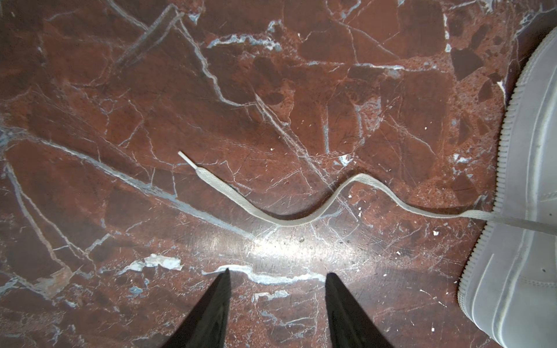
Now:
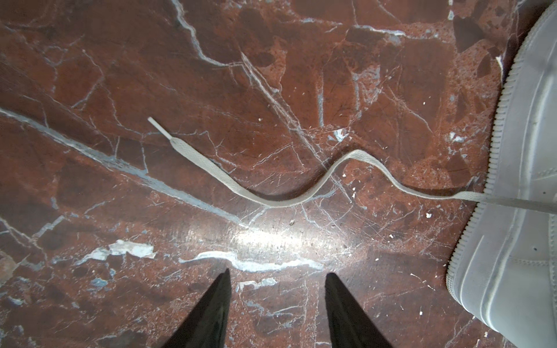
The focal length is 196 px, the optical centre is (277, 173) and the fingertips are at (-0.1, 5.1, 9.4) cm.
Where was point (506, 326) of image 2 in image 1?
[518, 346]
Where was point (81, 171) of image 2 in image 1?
[124, 196]
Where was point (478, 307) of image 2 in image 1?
[490, 326]
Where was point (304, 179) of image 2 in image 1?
[312, 200]
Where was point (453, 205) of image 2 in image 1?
[461, 223]
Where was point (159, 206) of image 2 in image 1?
[185, 225]
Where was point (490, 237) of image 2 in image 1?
[499, 256]
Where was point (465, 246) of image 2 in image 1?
[475, 263]
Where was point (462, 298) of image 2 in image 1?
[474, 316]
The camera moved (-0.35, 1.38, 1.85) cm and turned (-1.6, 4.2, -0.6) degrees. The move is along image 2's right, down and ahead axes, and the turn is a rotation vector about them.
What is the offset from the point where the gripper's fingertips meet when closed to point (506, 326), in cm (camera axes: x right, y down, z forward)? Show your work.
Match in image 1: (518, 346)
Lens distortion: small
With the camera's turn undone = (518, 346) rotated by (1.6, -4.2, 0.6) degrees = (479, 326)
Disparity in x = 479 - 506 = -27 px
Pixels from centre = 479 - 277 = 202 px
Depth = (focal length * move right - pixels from centre * move ahead) / disparity = (196 * (-0.35) - 202 * 1.85) / (-27) = (-68.6 - 373.7) / (-27) = -442.3 / (-27) = 16.4 cm
Right of the camera ~ 19.3 cm
Down from the camera ~ 12.1 cm
From the fingertips = (right, down, depth) - fingertips = (19.3, 12.1, 16.4) - (-0.1, 5.1, 9.4) = (19.4, 7.0, 7.0) cm
Between the fingers? no
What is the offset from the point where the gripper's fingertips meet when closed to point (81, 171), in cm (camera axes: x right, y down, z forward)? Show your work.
Match in image 1: (124, 196)
Lens distortion: small
With the camera's turn undone = (124, 196) rotated by (1.6, -4.2, 0.6) degrees = (100, 190)
Disparity in x = 100 - 81 = 19 px
Pixels from centre = 100 - 277 = -177 px
Depth = (focal length * move right - pixels from centre * move ahead) / disparity = (196 * (-0.35) - (-177) * 1.85) / 19 = (-68.6 - (-327.45)) / 19 = 258.85 / 19 = 13.6 cm
Right of the camera = (x - centre x) * depth / focal length = (81 - 277) * 13.6 / 196 = -13.6 cm
Down from the camera = (y - centre y) * depth / focal length = (171 - 173) * 13.6 / 196 = -0.1 cm
From the fingertips = (right, down, depth) - fingertips = (-13.6, -0.1, 13.6) - (-0.1, 5.1, 9.4) = (-13.5, -5.2, 4.2) cm
Between the fingers? no
